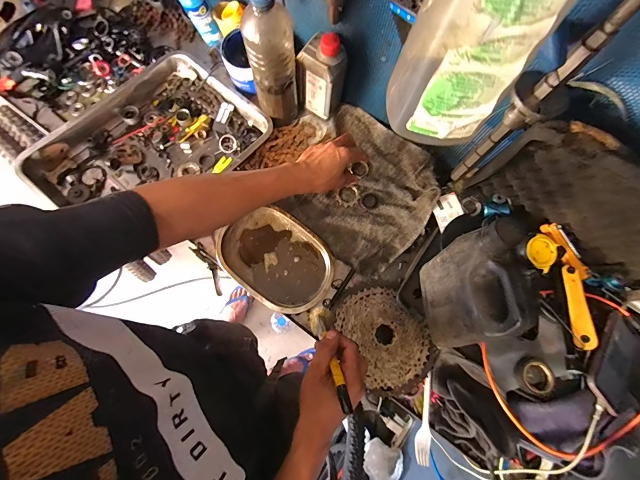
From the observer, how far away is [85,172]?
598 millimetres

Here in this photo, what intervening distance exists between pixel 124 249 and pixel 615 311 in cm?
70.9

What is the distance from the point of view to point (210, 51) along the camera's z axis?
0.66 metres

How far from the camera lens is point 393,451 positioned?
0.96 m

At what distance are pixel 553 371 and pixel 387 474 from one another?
66.3 cm

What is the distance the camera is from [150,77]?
0.64m

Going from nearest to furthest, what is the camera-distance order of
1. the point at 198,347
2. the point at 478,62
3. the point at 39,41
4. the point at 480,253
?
the point at 478,62 → the point at 480,253 → the point at 198,347 → the point at 39,41

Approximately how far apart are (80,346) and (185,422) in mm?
130

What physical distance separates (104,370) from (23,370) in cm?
6.1

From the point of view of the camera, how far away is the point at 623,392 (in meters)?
0.48

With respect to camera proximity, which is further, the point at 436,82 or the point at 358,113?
the point at 358,113

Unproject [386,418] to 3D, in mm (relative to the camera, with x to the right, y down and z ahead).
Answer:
(223, 599, 1046)

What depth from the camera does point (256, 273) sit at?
0.58 metres

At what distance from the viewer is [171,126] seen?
0.64 meters

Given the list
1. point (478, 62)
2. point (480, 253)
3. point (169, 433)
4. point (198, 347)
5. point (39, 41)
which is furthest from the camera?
point (39, 41)

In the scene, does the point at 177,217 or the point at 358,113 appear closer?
the point at 177,217

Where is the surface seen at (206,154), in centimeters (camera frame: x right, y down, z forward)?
(-23.0, -17.4, 63.1)

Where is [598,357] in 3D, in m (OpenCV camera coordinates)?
(0.432, 0.183, 0.484)

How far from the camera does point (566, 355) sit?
0.48 metres

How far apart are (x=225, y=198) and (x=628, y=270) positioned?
2.200 feet

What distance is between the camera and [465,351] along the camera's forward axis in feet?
1.62

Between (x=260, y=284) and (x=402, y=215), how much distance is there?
306 mm

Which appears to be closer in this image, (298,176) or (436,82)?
(436,82)
